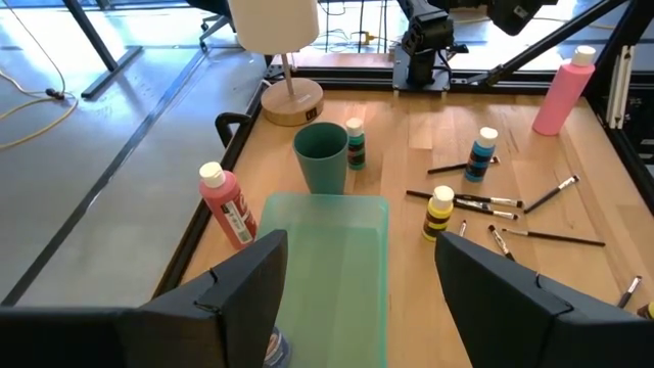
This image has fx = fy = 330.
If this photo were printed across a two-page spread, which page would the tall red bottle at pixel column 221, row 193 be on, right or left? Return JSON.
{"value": "left"}

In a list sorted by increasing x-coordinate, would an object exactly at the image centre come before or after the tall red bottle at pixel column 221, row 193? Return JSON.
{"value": "after"}

